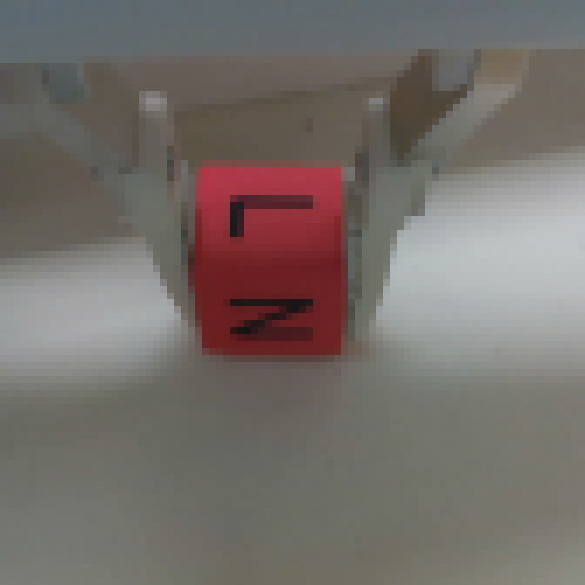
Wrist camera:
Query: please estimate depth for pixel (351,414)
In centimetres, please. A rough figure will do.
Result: 18
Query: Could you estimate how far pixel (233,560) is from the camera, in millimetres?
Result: 159
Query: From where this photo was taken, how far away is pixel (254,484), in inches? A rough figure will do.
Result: 7
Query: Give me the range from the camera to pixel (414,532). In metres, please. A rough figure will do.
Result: 0.16
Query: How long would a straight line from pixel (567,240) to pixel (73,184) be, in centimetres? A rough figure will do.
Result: 15
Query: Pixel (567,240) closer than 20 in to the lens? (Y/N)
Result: Y.
